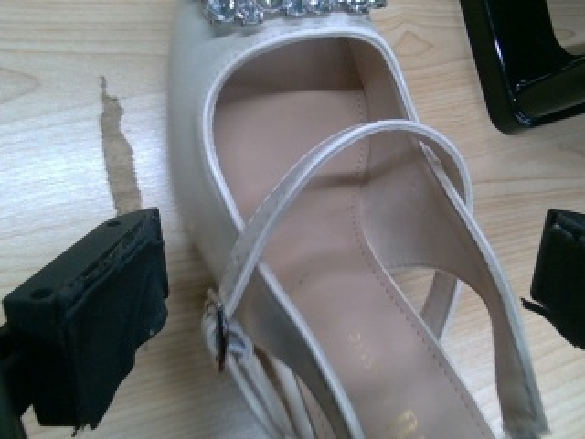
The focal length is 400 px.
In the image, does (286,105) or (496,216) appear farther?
(496,216)

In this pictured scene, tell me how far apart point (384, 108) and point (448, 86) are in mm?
61

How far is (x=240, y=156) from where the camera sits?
0.474ft

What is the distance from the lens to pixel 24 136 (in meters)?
0.131

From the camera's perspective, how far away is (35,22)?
133mm

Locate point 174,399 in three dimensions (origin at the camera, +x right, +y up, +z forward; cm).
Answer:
(-4.1, -6.3, 14.0)

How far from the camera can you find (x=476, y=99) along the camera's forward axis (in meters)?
0.182

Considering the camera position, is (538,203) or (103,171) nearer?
(103,171)

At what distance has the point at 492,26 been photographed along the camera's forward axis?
0.176 meters

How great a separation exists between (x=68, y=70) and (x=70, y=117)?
0.016 metres

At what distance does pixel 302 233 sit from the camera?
0.457 feet

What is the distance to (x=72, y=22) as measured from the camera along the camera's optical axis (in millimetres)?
137

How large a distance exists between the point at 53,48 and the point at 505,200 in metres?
0.194

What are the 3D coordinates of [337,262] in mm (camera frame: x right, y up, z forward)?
(16, -15, 137)

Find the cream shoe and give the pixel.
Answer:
(333, 275)

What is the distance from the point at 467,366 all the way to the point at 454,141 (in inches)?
4.01

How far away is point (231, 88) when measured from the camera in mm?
142
